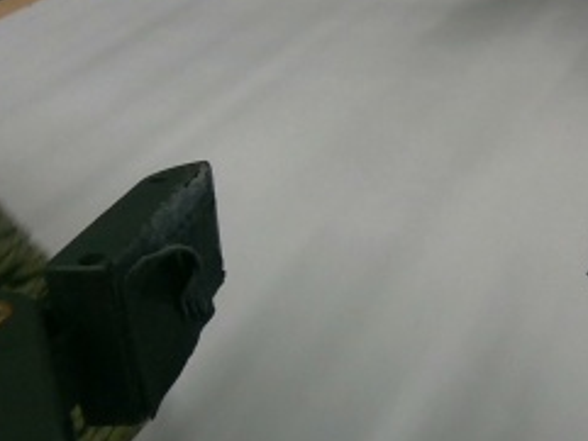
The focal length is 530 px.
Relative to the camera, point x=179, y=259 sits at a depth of 9.0 centimeters.
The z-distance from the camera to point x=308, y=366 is 16.3 centimeters.
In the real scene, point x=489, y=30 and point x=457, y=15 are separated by 2.5 centimeters, point to point.
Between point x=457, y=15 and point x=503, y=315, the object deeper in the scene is point x=457, y=15.
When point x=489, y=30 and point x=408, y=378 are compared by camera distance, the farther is point x=489, y=30.
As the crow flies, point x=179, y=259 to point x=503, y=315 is 11.2 centimeters.
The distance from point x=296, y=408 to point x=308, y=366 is 1.3 centimeters.
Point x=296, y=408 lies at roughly 15.4 centimeters from the camera.
